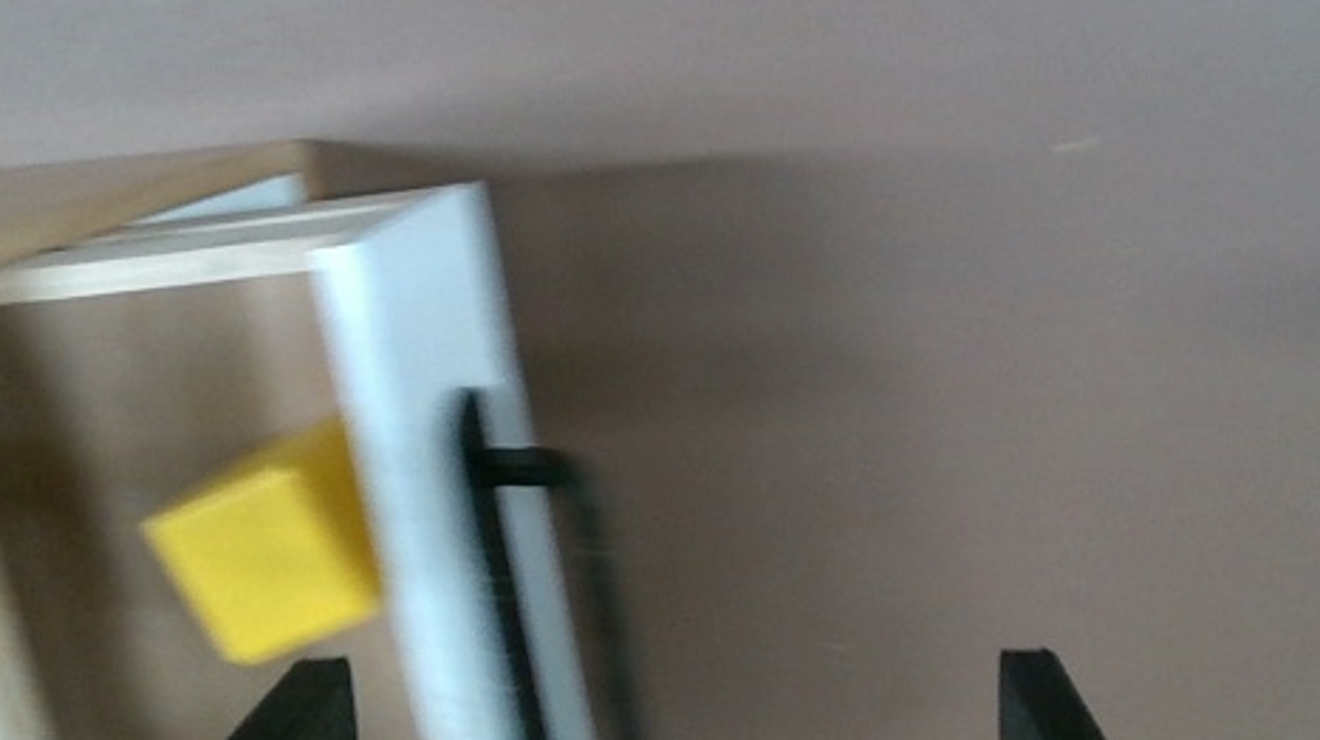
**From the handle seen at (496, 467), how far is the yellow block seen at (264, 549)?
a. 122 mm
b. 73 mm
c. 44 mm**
b

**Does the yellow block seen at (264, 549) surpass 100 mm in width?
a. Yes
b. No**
b

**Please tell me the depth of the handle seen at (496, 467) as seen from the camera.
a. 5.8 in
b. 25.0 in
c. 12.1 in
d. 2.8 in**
c

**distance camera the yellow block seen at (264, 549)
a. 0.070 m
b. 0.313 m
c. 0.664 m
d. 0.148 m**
b

